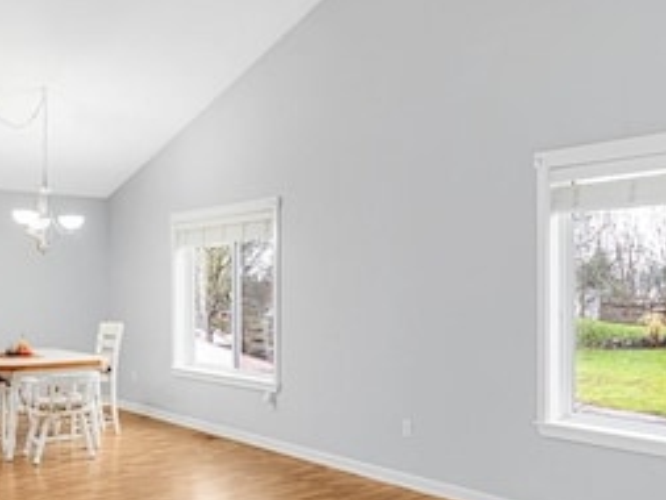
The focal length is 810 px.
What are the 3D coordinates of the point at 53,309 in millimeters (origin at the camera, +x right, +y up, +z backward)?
(-2966, -631, -9001)

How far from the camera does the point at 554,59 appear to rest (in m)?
4.37

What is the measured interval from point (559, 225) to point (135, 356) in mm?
5580

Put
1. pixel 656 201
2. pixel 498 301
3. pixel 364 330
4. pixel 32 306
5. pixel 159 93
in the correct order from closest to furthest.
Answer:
pixel 656 201 → pixel 498 301 → pixel 364 330 → pixel 159 93 → pixel 32 306

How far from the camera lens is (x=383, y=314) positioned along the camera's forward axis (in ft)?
18.0

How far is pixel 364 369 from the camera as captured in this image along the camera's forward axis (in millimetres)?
5641

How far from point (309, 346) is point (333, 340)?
307mm

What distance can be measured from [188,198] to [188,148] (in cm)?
47

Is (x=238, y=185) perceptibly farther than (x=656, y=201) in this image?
Yes

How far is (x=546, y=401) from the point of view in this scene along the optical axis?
14.4ft

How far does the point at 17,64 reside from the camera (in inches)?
241

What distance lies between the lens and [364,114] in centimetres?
565

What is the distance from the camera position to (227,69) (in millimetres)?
6762

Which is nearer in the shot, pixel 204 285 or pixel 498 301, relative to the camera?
pixel 498 301

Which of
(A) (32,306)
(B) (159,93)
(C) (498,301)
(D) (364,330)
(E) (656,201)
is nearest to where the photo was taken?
(E) (656,201)

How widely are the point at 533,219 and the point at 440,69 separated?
1.21 m

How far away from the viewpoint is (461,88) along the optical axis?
4.92 meters

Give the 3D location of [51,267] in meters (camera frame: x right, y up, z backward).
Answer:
(-2.99, -0.18, -9.00)

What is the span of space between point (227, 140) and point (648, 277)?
412 cm

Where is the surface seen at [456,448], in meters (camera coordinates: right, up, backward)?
(0.78, -1.22, -4.94)

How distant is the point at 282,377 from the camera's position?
6468mm

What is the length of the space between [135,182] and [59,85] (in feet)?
7.55

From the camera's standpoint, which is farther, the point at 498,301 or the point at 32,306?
the point at 32,306
